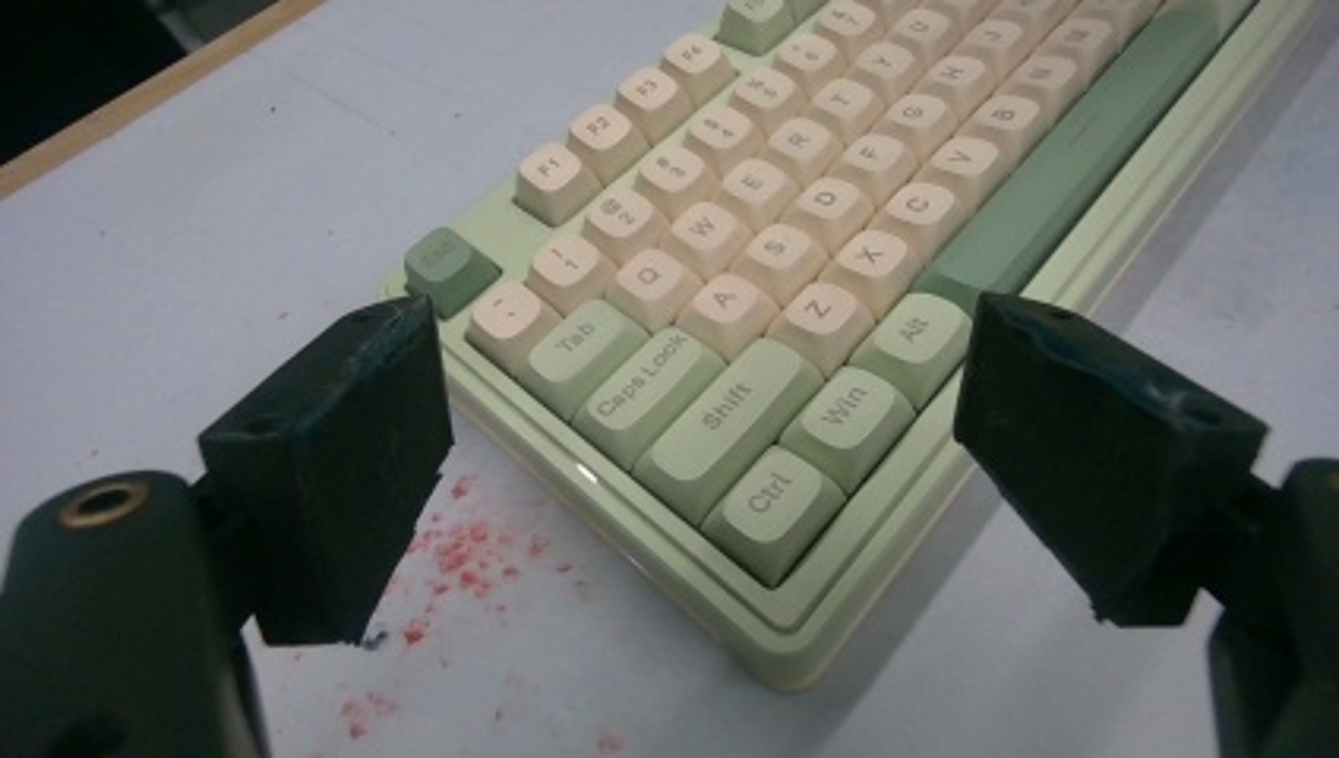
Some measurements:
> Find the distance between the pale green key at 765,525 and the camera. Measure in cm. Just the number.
12.3
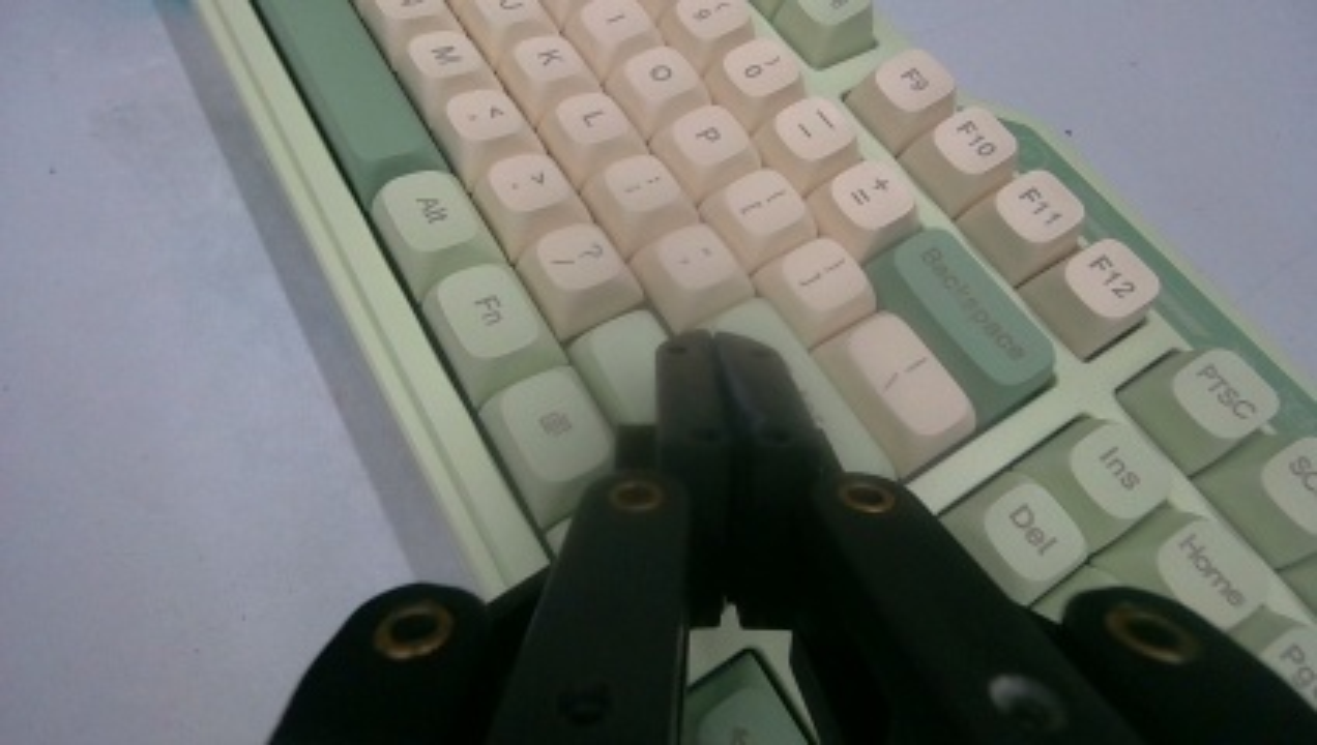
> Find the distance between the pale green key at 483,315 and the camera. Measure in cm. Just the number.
11.3
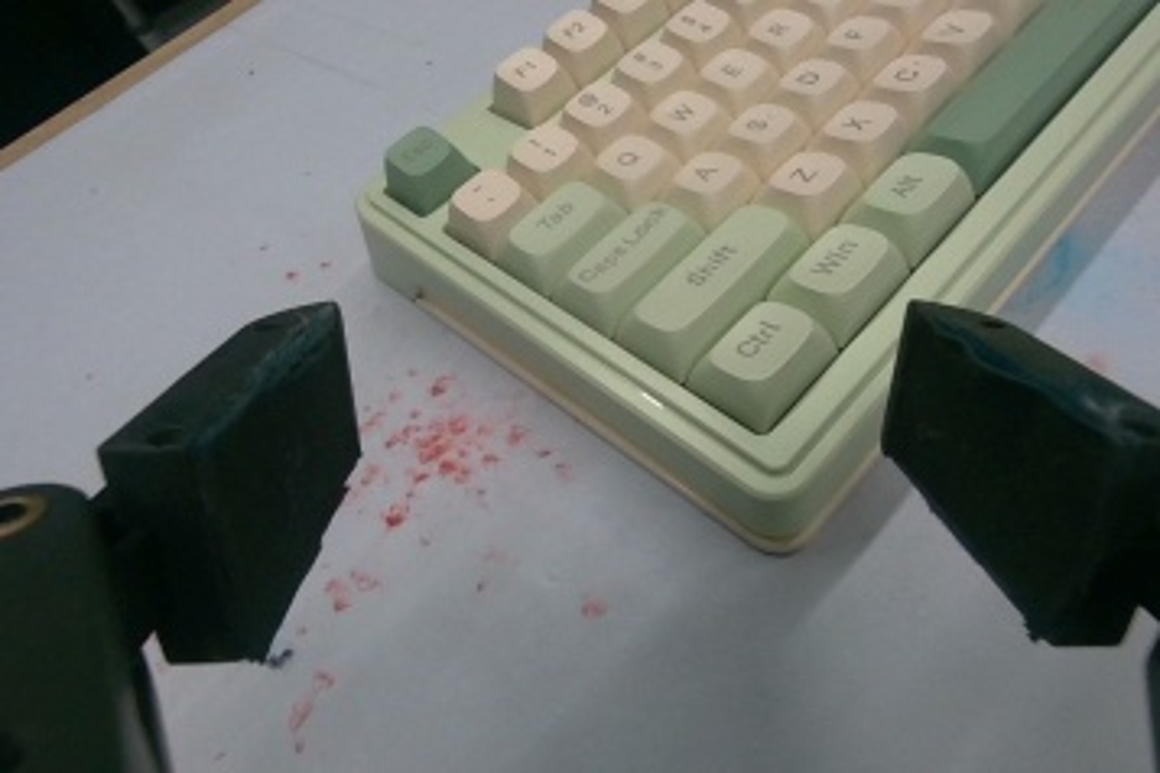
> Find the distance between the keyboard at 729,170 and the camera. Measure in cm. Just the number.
15.2
